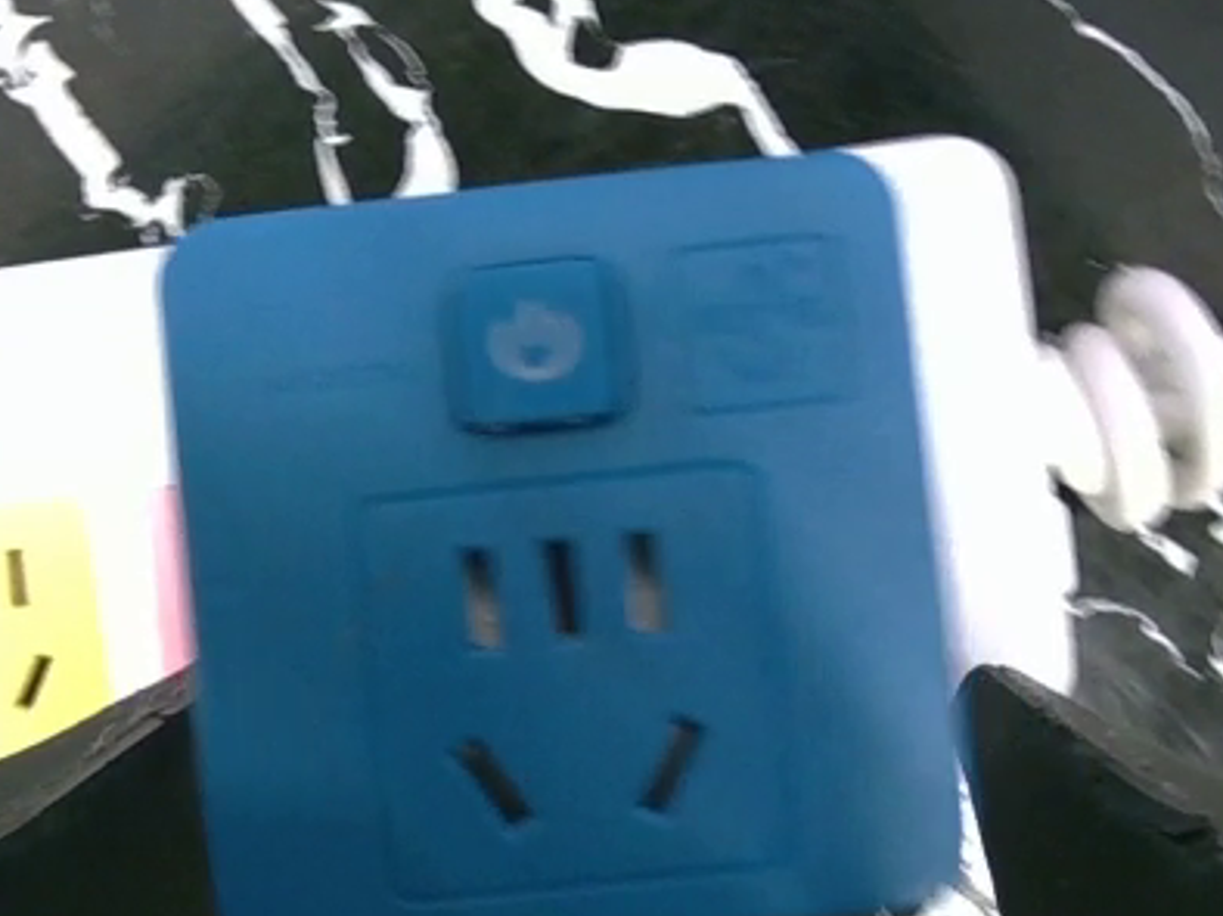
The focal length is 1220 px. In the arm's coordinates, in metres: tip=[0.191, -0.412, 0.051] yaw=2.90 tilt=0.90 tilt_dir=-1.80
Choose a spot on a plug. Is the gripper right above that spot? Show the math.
Plug: at (566, 551)
Spot straight below the gripper: (613, 702)
Error right in the image ≈ -0.003 m
Error up in the image ≈ 0.017 m
Image right, in the arm's axes = (cos(yaw), sin(yaw)) = (cos(2.90), sin(2.90)) = (-0.971, 0.239)
Image up, in the arm's axes = (-sin(yaw), cos(yaw)) = (-0.239, -0.971)
Move = error right × image right + error up × image up = -0.003 × (-0.971, 0.239) + 0.017 × (-0.239, -0.971) = (-0.001, -0.017) m
Goal = tip + move = (0.191, -0.412) + (-0.001, -0.017) = (0.190, -0.429) m
Distance to move = √((-0.001)² + (-0.017)²) = 0.017 m
Lined up (within 0.02 m)? 0.017 < 0.02, so yes
